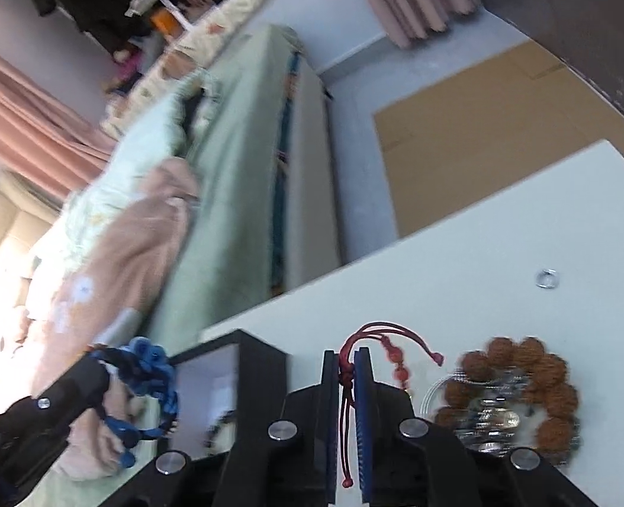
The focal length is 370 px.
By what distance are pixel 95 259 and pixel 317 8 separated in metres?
1.40

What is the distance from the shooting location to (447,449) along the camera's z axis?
68 millimetres

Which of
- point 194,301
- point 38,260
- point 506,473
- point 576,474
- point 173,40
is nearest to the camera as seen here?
point 506,473

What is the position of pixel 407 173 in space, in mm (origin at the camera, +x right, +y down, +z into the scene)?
(272, -234, 1013)

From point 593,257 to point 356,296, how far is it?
0.602 feet

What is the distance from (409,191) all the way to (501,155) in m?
0.28

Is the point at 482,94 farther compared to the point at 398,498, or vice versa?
the point at 482,94

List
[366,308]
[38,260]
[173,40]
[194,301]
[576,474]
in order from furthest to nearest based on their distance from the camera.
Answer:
[173,40] > [38,260] > [194,301] > [366,308] > [576,474]

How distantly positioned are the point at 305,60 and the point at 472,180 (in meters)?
1.00

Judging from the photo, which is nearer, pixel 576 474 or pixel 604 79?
pixel 576 474

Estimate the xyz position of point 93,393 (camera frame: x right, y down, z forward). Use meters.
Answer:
(-0.119, 0.073, 0.160)

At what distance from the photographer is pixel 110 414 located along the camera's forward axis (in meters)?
0.38

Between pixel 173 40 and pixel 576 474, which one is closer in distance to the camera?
pixel 576 474

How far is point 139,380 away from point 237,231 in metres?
0.38

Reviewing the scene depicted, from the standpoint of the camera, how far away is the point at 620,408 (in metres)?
0.13

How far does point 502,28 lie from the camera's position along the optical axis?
110.8 centimetres

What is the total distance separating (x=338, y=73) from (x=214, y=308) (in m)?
1.50

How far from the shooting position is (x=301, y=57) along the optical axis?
1415 millimetres

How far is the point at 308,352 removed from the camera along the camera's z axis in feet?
0.97

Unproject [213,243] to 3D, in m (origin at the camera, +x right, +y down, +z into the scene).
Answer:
(-0.149, -0.015, 0.537)

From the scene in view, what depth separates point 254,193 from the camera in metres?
0.66

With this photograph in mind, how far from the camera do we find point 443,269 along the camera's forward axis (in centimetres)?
25.4

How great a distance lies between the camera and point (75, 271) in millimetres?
978
